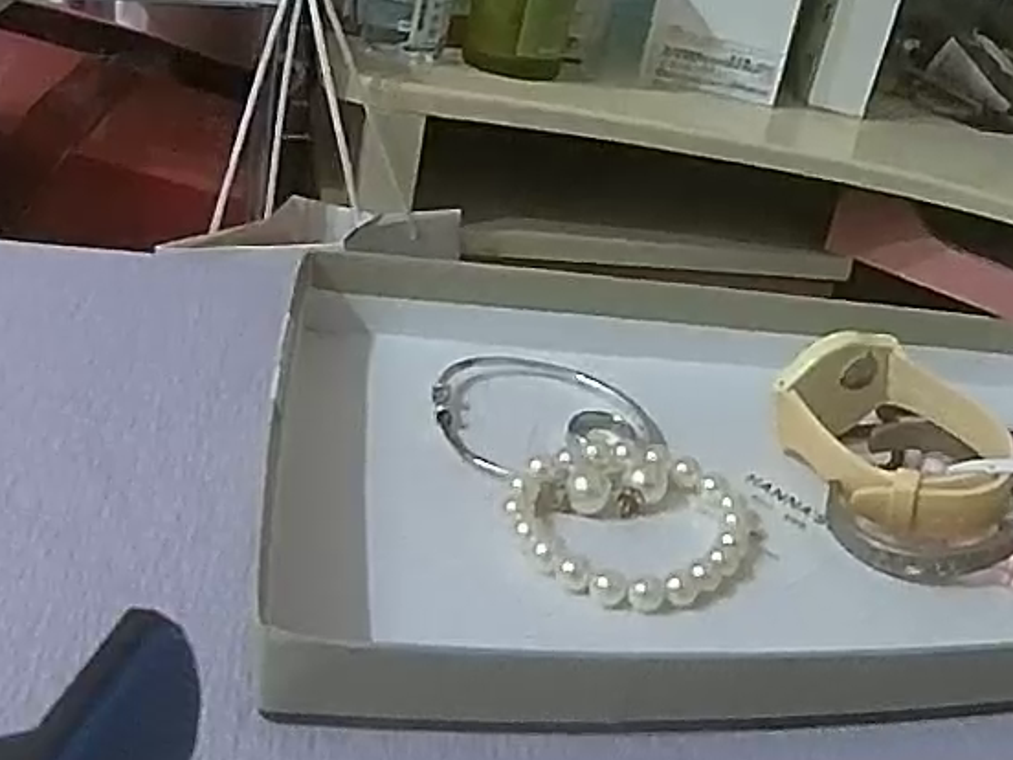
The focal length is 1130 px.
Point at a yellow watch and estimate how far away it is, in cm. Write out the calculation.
Pixel: (837, 382)
Edge pixels: (791, 366), (1002, 524)
Size in the image = sqrt((1002 - 791)^2 + (524 - 366)^2) = 264 px
Real size: about 8.2 cm
Depth = focal length * real size / size in the image = 1130 * 8.2 / 264 = 35.1 cm
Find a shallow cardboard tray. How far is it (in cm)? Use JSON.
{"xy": [399, 599], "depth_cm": 26.4}
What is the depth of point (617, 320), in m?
0.404
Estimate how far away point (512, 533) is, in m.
0.297
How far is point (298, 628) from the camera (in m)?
0.243
